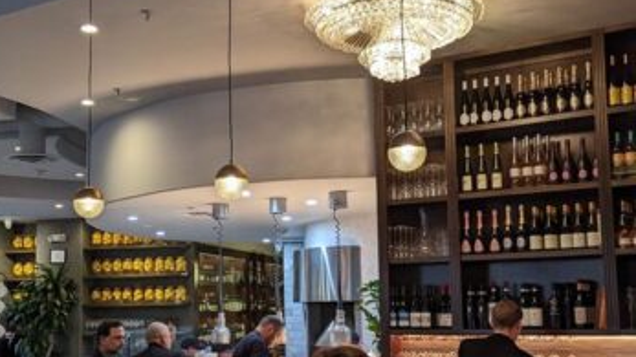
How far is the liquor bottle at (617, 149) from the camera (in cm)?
514.8
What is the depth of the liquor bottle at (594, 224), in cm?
525.8
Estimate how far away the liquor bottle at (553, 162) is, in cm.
552.7
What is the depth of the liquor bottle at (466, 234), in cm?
568.2
